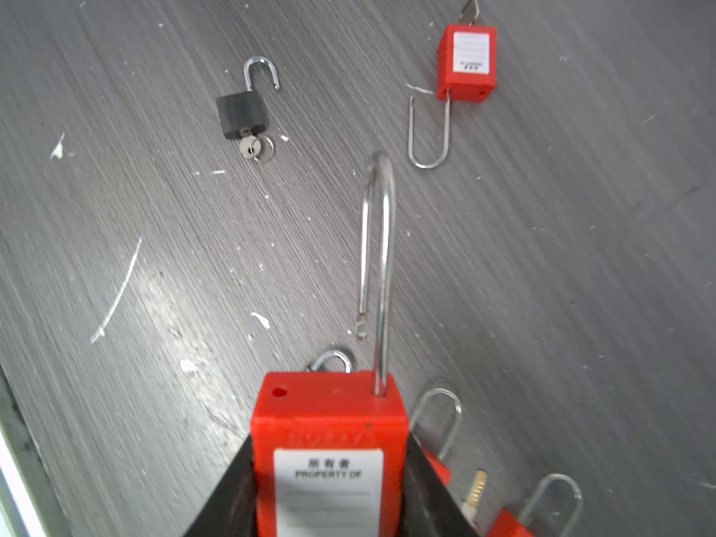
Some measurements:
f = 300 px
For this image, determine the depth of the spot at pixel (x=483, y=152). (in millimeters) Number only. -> 253
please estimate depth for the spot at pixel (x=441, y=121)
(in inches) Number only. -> 9.9
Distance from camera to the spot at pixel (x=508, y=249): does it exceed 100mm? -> Yes.
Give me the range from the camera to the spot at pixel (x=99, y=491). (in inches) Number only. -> 7.5
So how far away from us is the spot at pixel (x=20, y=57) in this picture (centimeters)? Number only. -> 22.2
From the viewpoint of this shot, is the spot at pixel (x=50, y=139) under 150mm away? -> No.
